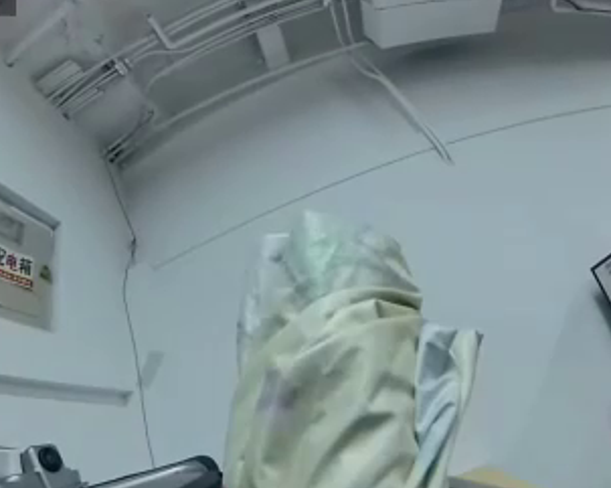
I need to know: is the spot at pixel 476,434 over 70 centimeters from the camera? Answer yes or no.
Yes.
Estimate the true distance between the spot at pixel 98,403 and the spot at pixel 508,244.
About 188.6 centimeters.
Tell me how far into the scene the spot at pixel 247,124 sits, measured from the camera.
About 196.1 centimeters.
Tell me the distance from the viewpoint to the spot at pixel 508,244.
About 122.1 centimeters.
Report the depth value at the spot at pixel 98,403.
About 99.6 centimeters.
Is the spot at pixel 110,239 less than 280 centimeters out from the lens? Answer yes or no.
Yes.
